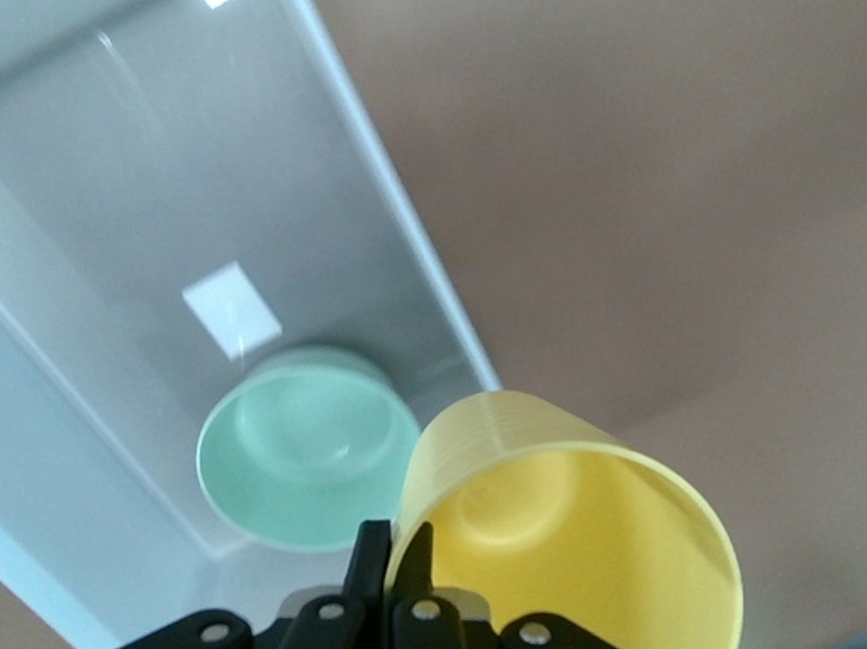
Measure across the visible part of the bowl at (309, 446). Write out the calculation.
Actual size ≈ 12.2 cm
Edges: (230, 523), (391, 385)
Size in the image = √((391 - 230)² + (523 - 385)²) = 212 px
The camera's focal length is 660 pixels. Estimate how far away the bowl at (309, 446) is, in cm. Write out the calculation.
Depth = focal length · actual size / size in the image = 660 · 12.2 / 212 = 38.0 cm
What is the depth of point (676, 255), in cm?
36.9
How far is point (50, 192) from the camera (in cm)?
32.0
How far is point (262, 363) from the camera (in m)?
0.372
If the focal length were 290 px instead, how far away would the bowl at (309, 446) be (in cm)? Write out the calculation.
Depth = focal length · actual size / size in the image = 290 · 12.2 / 212 = 16.7 cm
